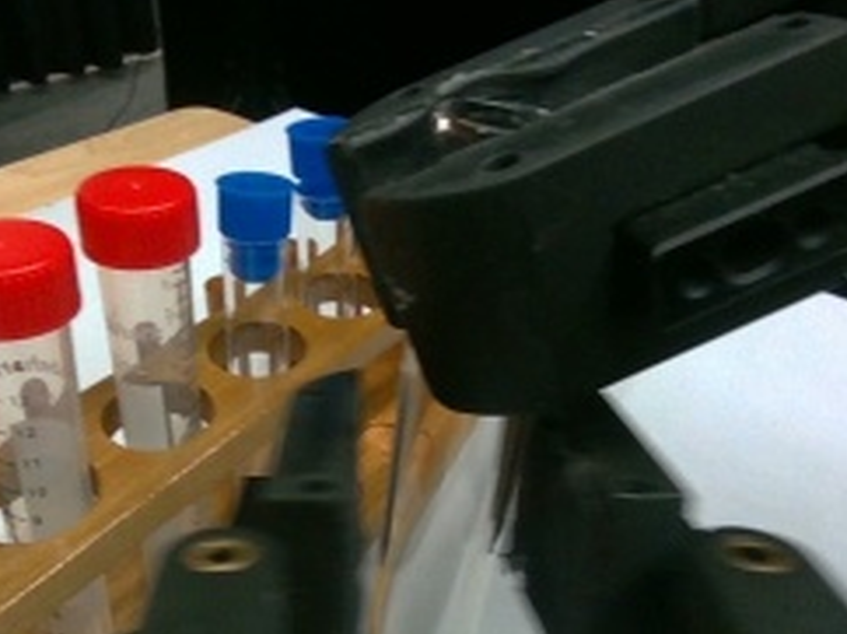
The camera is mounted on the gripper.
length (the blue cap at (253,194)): 2 cm
